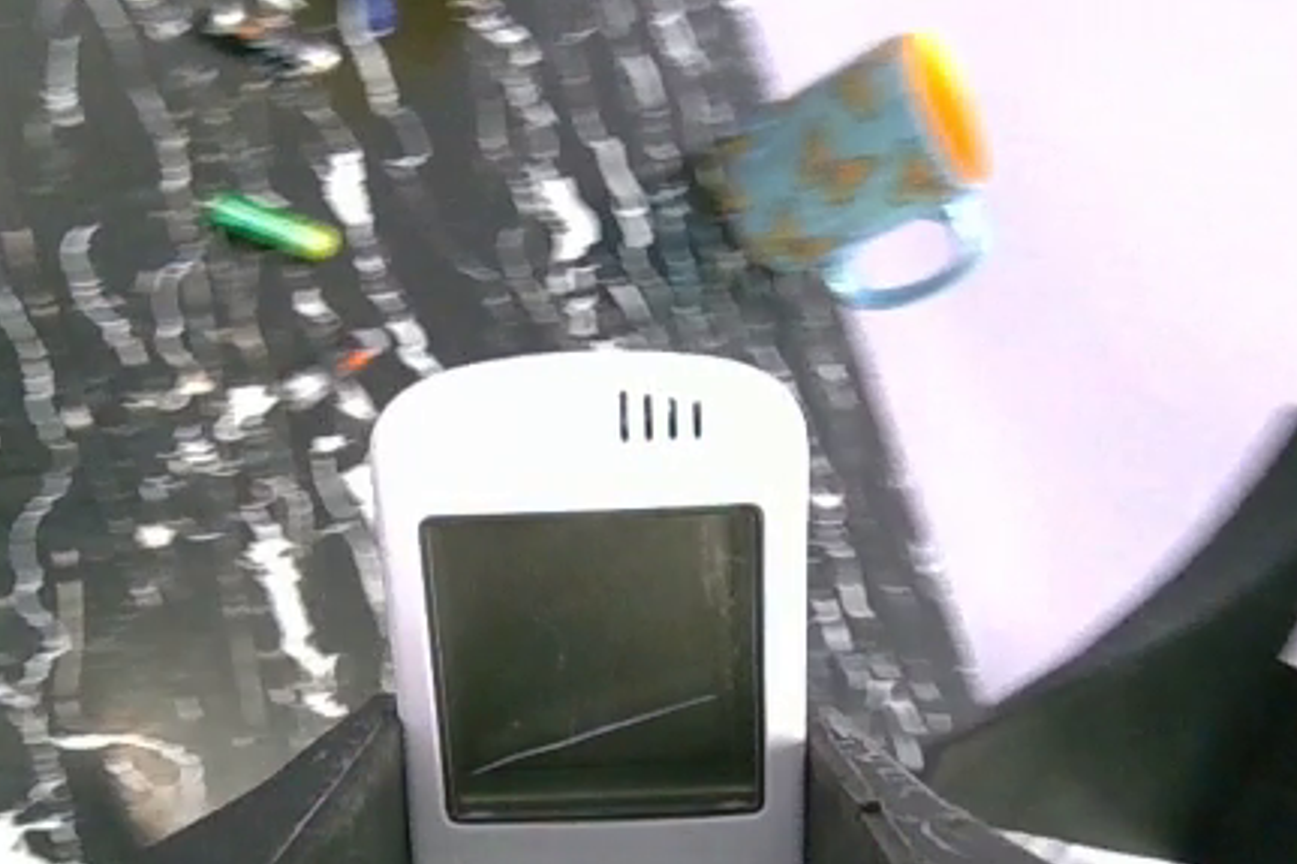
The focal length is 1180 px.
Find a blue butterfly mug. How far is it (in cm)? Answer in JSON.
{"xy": [877, 149], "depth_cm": 56.8}
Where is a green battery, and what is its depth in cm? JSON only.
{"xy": [236, 215], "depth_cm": 35.5}
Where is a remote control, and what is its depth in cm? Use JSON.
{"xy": [591, 516], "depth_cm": 12.2}
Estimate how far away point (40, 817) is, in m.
0.275
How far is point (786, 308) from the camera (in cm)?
65.2
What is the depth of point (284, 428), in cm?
35.9
